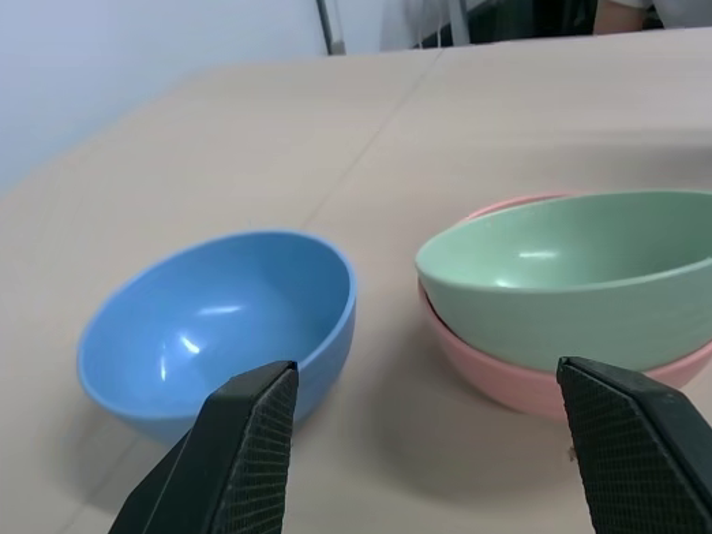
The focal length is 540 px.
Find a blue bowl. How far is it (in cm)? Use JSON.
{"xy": [244, 301], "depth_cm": 32.7}
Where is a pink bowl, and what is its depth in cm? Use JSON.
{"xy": [513, 388], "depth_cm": 22.2}
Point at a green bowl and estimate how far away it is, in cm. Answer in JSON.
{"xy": [619, 287], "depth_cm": 17.8}
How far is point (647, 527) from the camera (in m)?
0.070
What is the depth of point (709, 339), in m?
0.201
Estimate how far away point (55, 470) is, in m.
0.279
